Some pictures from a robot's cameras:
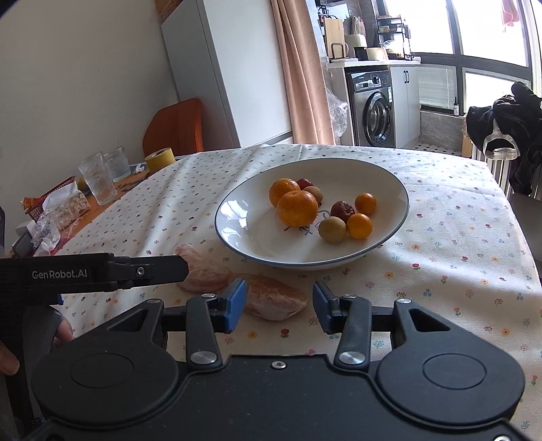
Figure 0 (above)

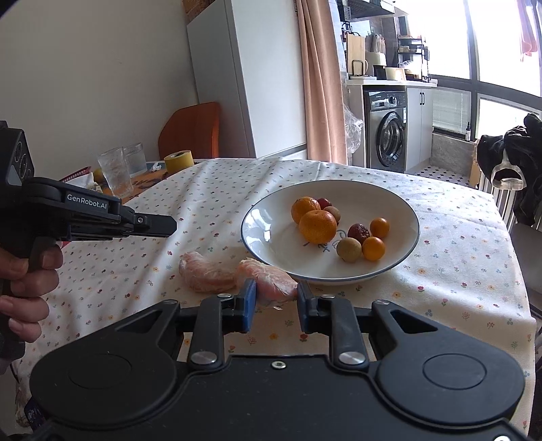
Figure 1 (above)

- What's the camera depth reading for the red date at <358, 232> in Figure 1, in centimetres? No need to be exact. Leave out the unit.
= 28
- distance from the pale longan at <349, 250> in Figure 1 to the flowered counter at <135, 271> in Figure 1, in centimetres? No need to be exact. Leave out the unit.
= 28
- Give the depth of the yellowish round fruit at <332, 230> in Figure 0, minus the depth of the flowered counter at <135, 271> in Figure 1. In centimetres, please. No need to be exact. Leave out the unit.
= -7
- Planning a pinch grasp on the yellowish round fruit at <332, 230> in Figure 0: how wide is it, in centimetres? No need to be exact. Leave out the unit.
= 3
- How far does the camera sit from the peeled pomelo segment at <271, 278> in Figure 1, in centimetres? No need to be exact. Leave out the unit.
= 13
